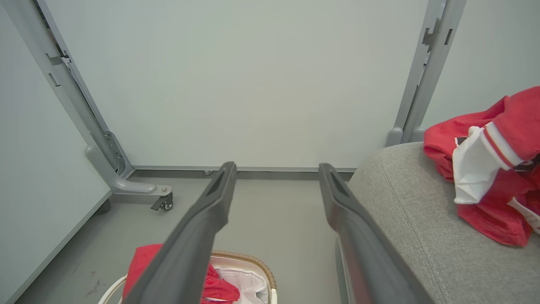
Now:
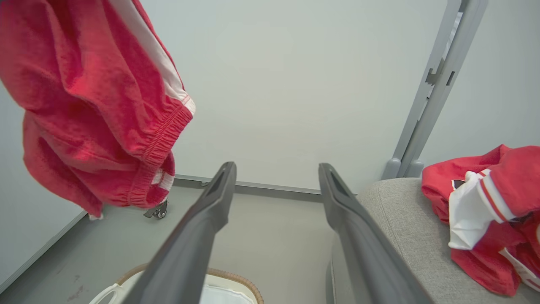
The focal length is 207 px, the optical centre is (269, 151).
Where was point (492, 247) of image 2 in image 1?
[500, 199]
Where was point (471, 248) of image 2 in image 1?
[477, 201]
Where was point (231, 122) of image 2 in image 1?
[226, 107]
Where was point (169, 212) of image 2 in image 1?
[175, 203]
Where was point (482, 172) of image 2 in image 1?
[486, 125]
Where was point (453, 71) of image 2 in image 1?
[450, 29]
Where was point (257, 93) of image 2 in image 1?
[249, 73]
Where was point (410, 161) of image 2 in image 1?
[412, 128]
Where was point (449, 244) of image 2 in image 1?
[455, 200]
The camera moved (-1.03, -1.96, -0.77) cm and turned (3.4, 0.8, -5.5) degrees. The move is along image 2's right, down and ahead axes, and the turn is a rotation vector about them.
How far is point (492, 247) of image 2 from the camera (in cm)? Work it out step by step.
In image 1: (500, 199)
Lens distortion: too large to triangulate
Depth by eye ~ 20.1 cm
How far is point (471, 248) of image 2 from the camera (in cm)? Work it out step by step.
In image 1: (477, 201)
Lens distortion: too large to triangulate
Depth by eye ~ 20.9 cm
